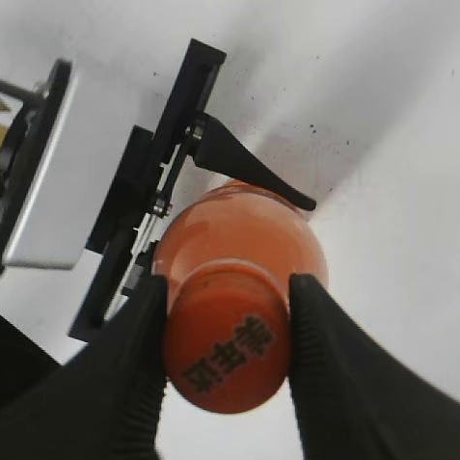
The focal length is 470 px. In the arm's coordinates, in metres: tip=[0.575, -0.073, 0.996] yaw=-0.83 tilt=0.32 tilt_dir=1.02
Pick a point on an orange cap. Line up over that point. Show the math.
Orange cap: at (228, 349)
Spot straight below the gripper: (230, 312)
Error right in the picture ≈ 0.001 m
Error up in the picture ≈ -0.002 m
Picture right, in the arm's axes = (cos(yaw), sin(yaw)) = (cos(-0.83), sin(-0.83)) = (0.675, -0.738)
Picture up, in the arm's axes = (-sin(yaw), cos(yaw)) = (0.738, 0.675)
Move = error right × picture right + error up × picture up = 0.001 × (0.675, -0.738) + (-0.002) × (0.738, 0.675) = (-0.001, -0.002) m
Target = tip + move = (0.575, -0.073) + (-0.001, -0.002) = (0.574, -0.075) m
Distance to move = √((-0.001)² + (-0.002)²) = 0.002 m
Already lined up (within 0.02 m)? 0.002 < 0.02, so yes
